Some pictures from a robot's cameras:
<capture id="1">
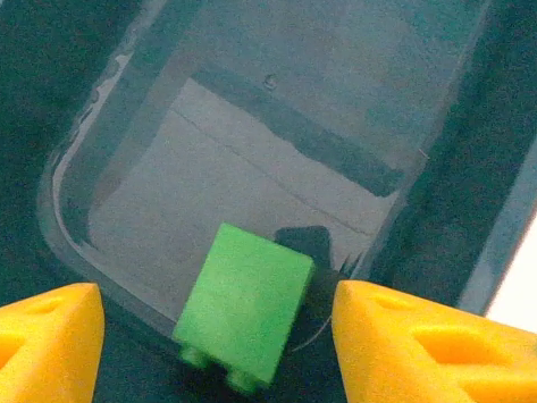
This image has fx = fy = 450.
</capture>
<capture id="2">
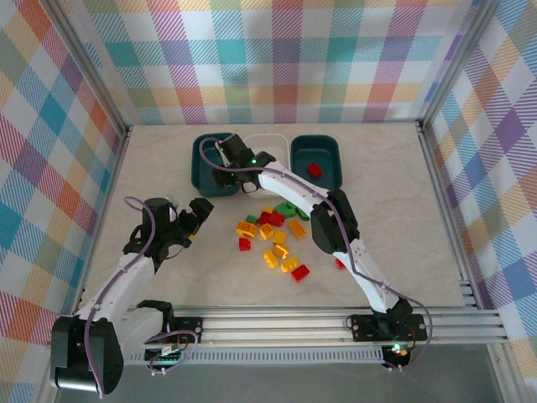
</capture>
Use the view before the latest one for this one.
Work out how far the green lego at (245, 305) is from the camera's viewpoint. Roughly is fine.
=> 137 mm
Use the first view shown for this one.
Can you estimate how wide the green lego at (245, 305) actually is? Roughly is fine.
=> 32 mm
